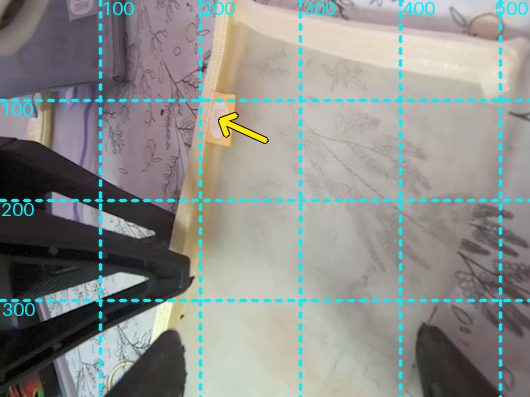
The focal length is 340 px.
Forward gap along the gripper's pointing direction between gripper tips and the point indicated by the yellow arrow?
78 mm.
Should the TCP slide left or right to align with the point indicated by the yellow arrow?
Left.
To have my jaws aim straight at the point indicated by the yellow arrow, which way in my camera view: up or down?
Up.
